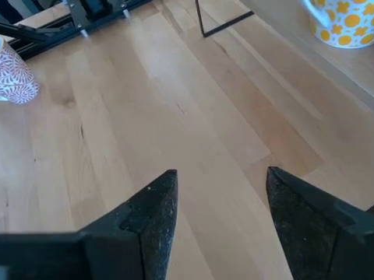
### Compute the left/right, up/down and forward/back components of the move to the yellow-patterned mug at (352, 19), in the hand frame. Roughly is fine.
11 centimetres right, 8 centimetres up and 12 centimetres forward to reach the yellow-patterned mug at (352, 19).

